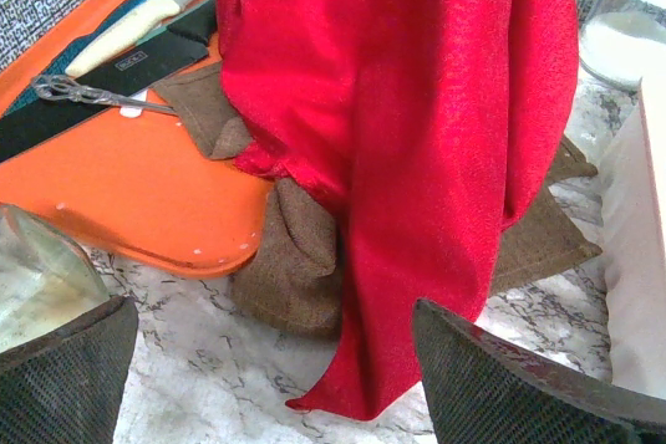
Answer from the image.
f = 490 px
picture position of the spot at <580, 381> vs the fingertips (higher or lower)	lower
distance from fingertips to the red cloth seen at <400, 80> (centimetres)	11.7
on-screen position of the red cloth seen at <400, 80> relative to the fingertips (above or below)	above
